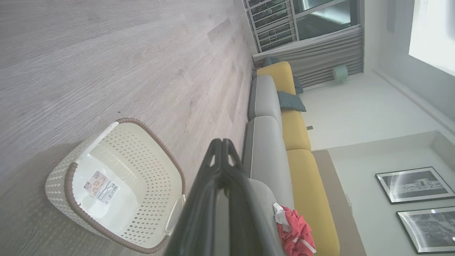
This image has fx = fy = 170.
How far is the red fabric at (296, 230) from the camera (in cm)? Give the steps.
Actual span ≈ 11.8 cm
Edge pixels: (279, 235), (309, 227)
Span in pixels = √((309 − 279)² + (235 − 227)²) = 31 px
Depth = focal length × actual span / span in pixels = 170 × 11.8 / 31 = 64.7 cm
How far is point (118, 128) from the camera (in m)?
0.419
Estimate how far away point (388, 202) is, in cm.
206.9
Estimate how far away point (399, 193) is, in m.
2.096
